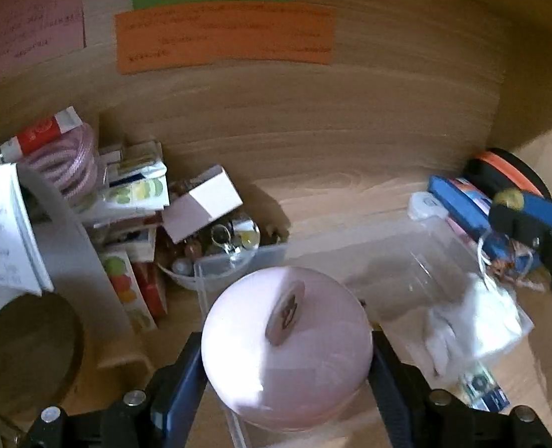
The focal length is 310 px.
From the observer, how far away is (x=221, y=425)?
19.9 cm

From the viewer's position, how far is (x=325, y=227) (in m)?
0.413

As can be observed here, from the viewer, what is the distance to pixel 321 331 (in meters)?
0.092

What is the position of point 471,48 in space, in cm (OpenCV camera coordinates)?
(26.0, -25.3, 30.7)

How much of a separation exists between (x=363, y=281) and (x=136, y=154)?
262 mm

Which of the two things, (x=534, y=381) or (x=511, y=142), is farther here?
(x=511, y=142)

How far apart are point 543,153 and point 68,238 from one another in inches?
21.84

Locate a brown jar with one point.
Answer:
[27,352]

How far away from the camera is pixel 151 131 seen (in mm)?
270

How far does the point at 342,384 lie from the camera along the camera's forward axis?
0.084 meters

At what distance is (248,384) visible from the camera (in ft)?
0.271

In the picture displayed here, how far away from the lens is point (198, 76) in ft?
0.838

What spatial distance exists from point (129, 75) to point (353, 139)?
0.838 feet

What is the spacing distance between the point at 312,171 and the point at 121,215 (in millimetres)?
230

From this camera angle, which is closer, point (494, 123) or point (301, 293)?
point (301, 293)

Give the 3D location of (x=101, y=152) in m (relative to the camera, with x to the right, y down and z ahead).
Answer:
(-0.144, -0.063, 0.221)

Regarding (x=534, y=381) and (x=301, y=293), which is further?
(x=534, y=381)

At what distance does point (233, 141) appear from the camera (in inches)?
12.10
